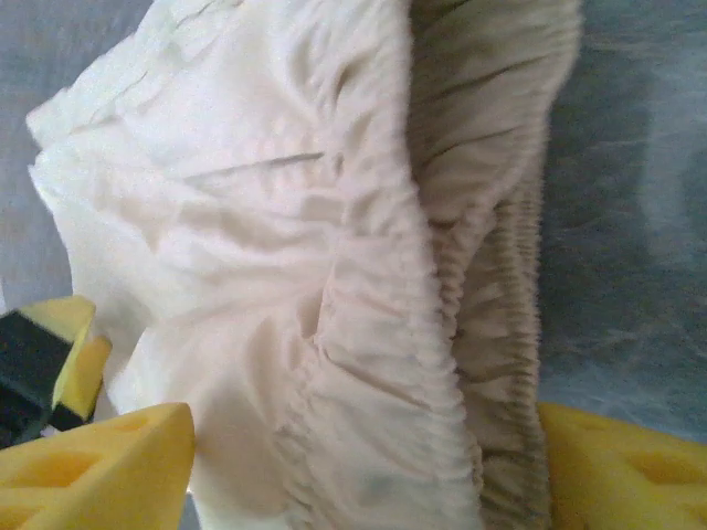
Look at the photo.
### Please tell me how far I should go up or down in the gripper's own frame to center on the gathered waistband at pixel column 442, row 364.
The gathered waistband at pixel column 442, row 364 is 29 mm up.

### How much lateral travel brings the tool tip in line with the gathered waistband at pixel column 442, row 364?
About 13 mm right.

